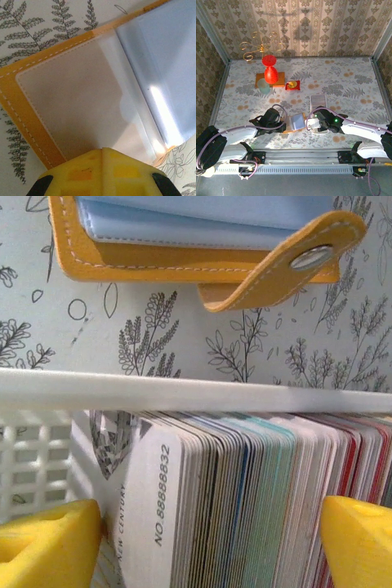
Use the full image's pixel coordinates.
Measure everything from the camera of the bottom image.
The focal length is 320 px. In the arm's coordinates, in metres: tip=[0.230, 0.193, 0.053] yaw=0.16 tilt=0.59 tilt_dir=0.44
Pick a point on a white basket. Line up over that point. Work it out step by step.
White basket: pixel (189, 393)
Spot straight below the gripper: (211, 513)
Error right in the picture ≈ -0.005 m
Error up in the picture ≈ 0.037 m
Picture right, in the arm's axes = (cos(yaw), sin(yaw)) = (cos(0.16), sin(0.16)) = (0.987, 0.159)
Picture up, in the arm's axes = (-sin(yaw), cos(yaw)) = (-0.159, 0.987)
Move = error right · picture right + error up · picture up = -0.005 · (0.987, 0.159) + 0.037 · (-0.159, 0.987) = (-0.011, 0.036) m
Target = tip + move = (0.230, 0.193) + (-0.011, 0.036) = (0.219, 0.229) m
Distance to move = √((-0.011)² + 0.036²) = 0.038 m
Lined up before moving (within 0.02 m)? 0.038 ≥ 0.02, so no
